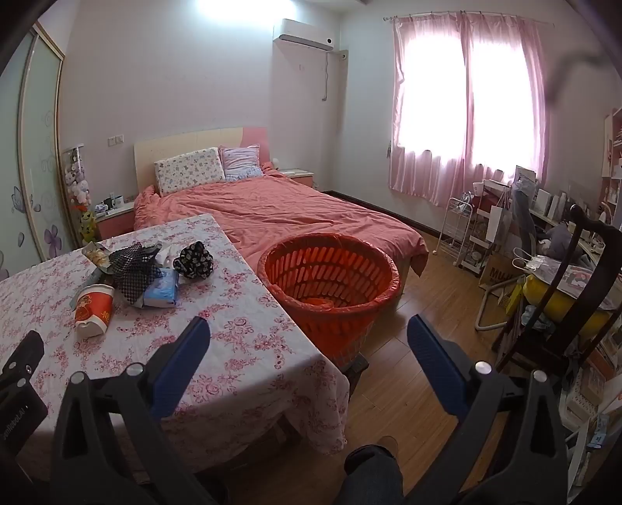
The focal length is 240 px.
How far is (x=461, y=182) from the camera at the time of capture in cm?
192.2

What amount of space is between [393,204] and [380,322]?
1.889m

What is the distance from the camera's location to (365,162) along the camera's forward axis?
2.930 meters

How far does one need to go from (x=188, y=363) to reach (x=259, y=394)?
0.641 feet

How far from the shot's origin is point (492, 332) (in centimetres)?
113.4

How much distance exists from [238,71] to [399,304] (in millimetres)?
2785

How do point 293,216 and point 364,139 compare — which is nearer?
point 293,216

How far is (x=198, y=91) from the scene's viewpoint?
1.867m

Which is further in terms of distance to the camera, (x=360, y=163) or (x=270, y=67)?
(x=360, y=163)

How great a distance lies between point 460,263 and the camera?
186.5cm

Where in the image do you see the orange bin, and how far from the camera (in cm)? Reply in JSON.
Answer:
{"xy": [331, 280], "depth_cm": 63.0}

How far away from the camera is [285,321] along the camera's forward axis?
32.1 centimetres

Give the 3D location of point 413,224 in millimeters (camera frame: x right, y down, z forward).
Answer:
(1216, -348, 2624)

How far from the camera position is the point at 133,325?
10.86 inches

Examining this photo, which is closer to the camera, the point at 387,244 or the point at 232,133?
the point at 387,244

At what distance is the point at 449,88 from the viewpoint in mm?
1655

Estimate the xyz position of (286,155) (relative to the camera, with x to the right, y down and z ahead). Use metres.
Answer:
(-0.294, -1.261, 2.869)

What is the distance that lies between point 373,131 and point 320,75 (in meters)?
1.088
